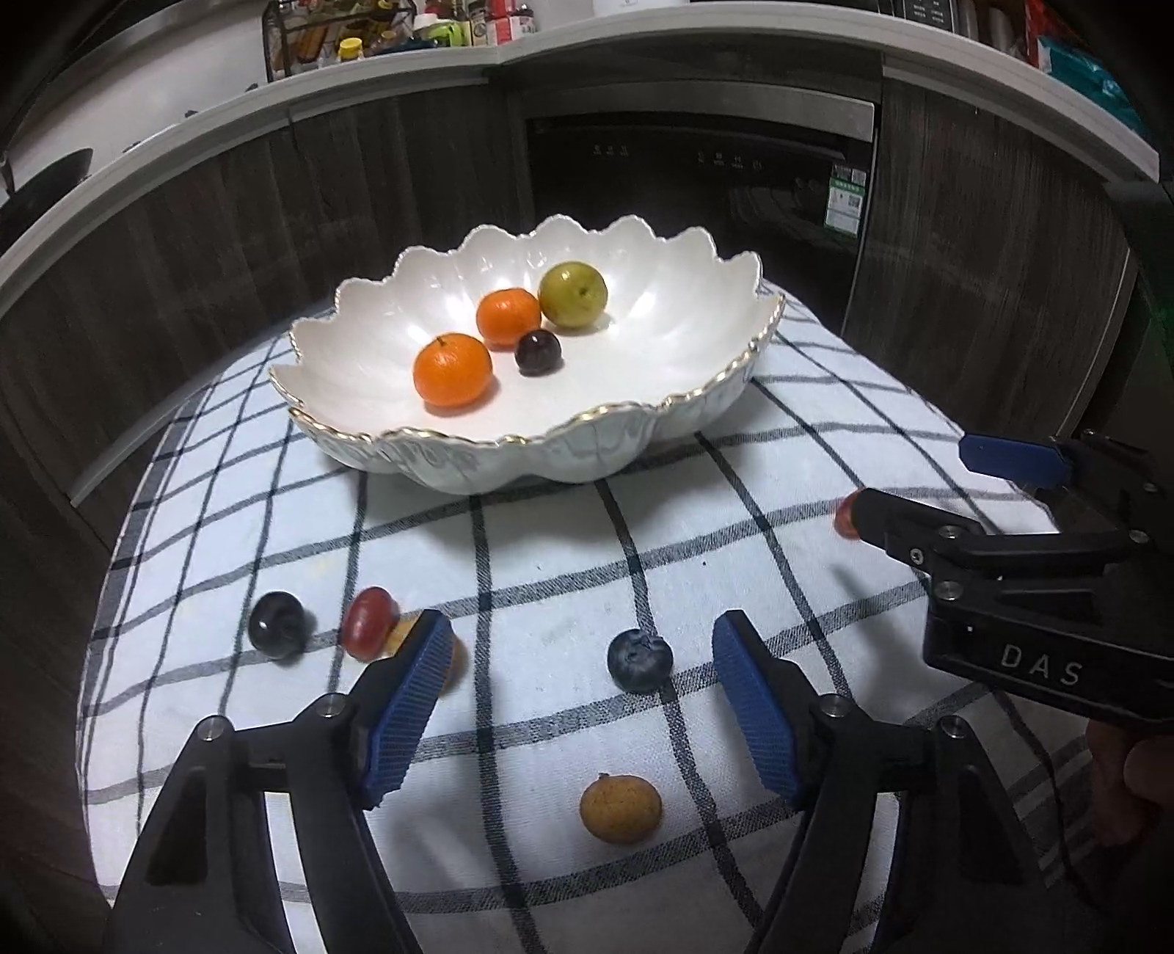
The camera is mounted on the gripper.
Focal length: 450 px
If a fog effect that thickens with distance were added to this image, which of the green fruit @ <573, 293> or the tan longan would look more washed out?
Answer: The green fruit.
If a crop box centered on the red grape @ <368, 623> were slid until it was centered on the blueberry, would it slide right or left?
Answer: Right.
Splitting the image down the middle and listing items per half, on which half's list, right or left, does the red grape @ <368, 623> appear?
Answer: Left.
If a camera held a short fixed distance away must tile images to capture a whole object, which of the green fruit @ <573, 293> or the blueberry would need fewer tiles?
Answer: The blueberry.
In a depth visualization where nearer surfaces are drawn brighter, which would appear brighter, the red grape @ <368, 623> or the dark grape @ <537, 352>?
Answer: The red grape.
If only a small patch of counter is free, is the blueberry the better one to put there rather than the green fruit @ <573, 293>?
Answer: Yes.
